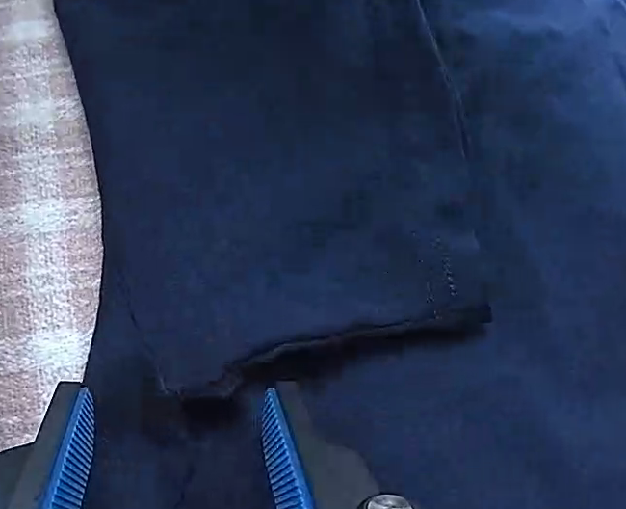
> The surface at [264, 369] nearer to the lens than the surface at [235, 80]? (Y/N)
Y
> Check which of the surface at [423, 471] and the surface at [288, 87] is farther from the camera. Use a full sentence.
Comparing the surface at [288, 87] and the surface at [423, 471], the more distant object is the surface at [288, 87].
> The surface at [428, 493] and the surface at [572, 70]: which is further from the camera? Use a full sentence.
From the camera's viewpoint, the farther of the surface at [428, 493] and the surface at [572, 70] is the surface at [572, 70].
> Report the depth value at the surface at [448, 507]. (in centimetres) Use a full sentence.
The surface at [448, 507] appears at a camera distance of 14.3 cm.
